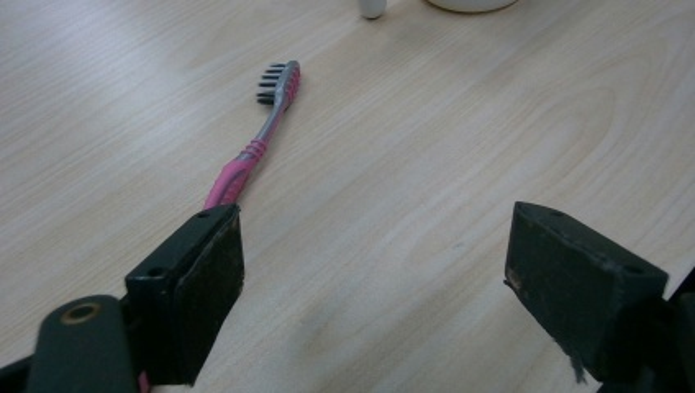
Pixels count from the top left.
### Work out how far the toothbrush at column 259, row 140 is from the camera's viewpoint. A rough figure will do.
Depth: 17 centimeters.

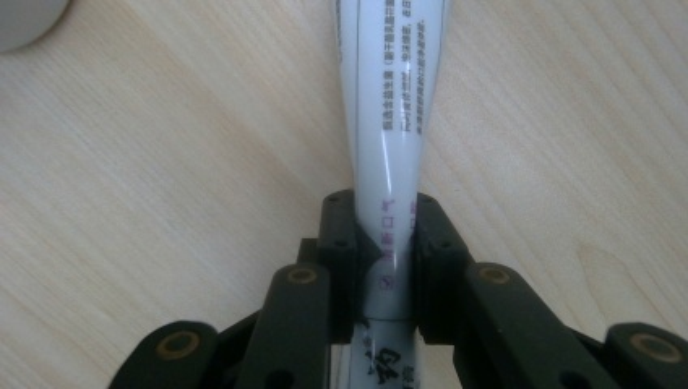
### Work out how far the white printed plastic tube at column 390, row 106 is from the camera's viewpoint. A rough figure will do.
Depth: 8 centimeters.

